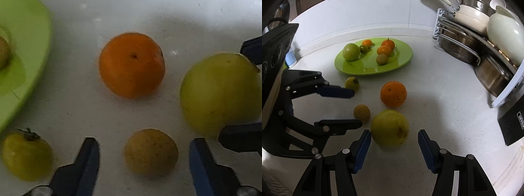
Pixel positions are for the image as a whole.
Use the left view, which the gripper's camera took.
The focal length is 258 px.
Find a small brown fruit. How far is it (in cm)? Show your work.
Location: (151, 157)
Edges: (126, 142), (175, 166)
Span in the image = sqrt((175 - 126)^2 + (166 - 142)^2) = 55 px
Real span ≈ 2.8 cm
Distance = focal length * real span / span in the image = 258 * 2.8 / 55 = 13.1 cm
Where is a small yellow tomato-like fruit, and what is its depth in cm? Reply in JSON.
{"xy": [28, 155], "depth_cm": 12.1}
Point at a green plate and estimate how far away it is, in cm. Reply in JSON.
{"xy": [21, 29], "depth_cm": 20.2}
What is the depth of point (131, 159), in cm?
12.6
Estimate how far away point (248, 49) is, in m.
0.16
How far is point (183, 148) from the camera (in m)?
0.15
